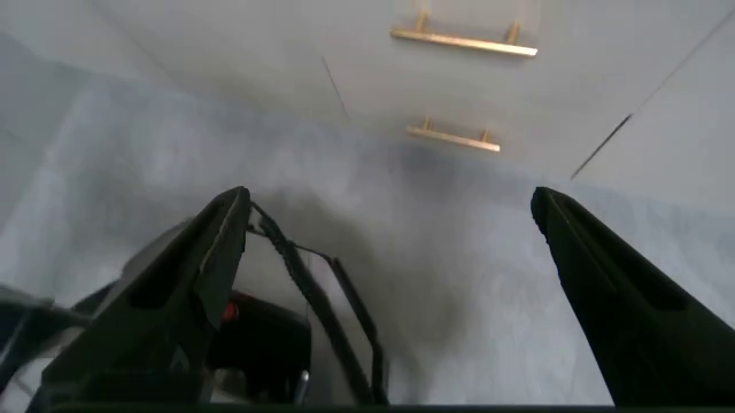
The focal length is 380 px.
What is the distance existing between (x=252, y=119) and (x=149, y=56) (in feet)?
0.762

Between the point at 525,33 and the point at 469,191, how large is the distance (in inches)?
14.25

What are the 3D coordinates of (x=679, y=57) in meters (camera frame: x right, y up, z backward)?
(0.293, 0.138, -0.349)

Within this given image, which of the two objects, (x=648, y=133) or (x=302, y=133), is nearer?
(x=648, y=133)

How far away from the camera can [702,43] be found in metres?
0.327

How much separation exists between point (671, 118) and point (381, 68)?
36.0 centimetres

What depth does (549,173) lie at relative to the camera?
2.242 feet

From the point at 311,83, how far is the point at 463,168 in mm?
321

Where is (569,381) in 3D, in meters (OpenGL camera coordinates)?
(0.336, -0.292, -0.618)

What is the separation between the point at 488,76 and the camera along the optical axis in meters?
0.470

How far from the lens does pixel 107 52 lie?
2.679 feet

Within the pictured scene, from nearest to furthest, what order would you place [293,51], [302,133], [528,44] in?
[528,44], [293,51], [302,133]

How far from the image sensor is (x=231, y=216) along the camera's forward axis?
0.342 feet

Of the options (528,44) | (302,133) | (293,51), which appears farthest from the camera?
(302,133)

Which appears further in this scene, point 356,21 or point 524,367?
point 524,367

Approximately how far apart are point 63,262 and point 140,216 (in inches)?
9.07

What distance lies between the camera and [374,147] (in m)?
0.769

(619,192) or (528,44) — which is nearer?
(528,44)

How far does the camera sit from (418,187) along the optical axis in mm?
733

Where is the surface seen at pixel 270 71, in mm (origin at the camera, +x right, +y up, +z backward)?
(-167, 234, -656)

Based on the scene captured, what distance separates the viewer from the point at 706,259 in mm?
616

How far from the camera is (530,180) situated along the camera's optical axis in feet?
2.284

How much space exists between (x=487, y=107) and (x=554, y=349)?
42.1cm
